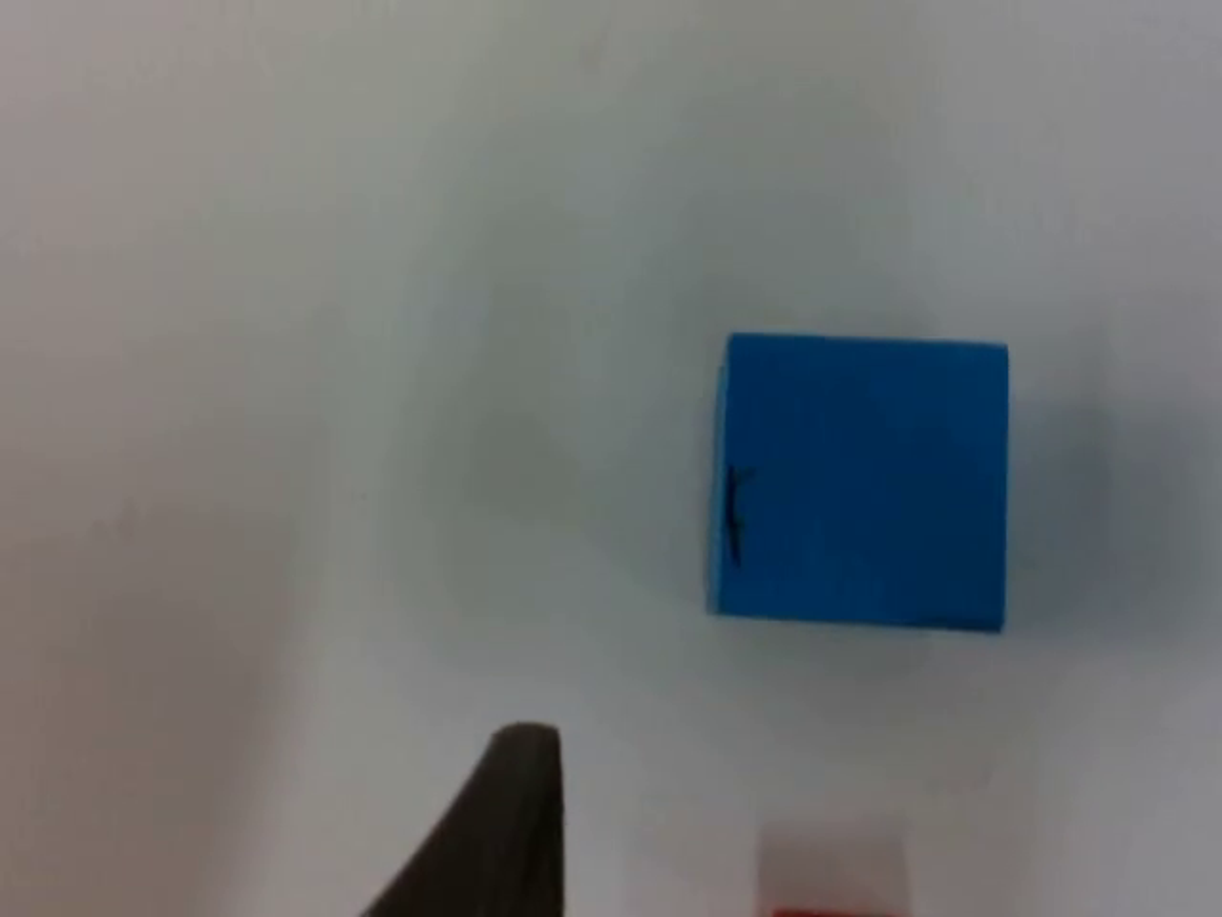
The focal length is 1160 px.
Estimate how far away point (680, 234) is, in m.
0.271
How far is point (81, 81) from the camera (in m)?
0.290
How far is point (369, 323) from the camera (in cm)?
27.7
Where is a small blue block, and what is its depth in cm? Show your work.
Position in the image: (860, 472)
Endpoints: (715, 476), (1005, 488)
Size in pixels = √((1005 − 715)² + (488 − 476)²) = 290 px
Actual size ≈ 5.2 cm
Distance from the camera = focal length × actual size ÷ size in pixels = 1160 × 5.2 ÷ 290 = 20.8 cm
